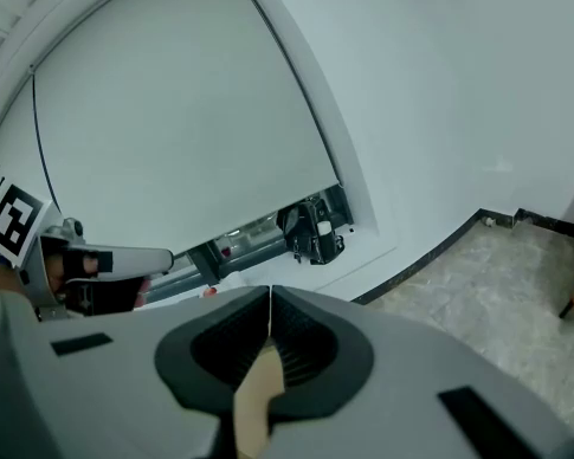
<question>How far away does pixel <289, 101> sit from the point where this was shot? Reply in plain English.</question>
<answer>From where the picture was taken, pixel <289, 101> is about 29.4 inches away.</answer>
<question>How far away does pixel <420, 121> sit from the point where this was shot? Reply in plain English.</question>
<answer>From where the picture was taken, pixel <420, 121> is about 26.7 inches away.</answer>
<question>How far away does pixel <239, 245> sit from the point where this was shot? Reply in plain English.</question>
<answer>From where the picture was taken, pixel <239, 245> is about 55.3 inches away.</answer>
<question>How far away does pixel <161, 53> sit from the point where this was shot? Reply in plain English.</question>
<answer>From where the picture was taken, pixel <161, 53> is about 21.0 inches away.</answer>
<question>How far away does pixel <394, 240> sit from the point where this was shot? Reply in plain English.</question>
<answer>From where the picture was taken, pixel <394, 240> is about 34.1 inches away.</answer>
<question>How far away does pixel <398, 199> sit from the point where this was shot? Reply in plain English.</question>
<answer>From where the picture was taken, pixel <398, 199> is about 31.1 inches away.</answer>
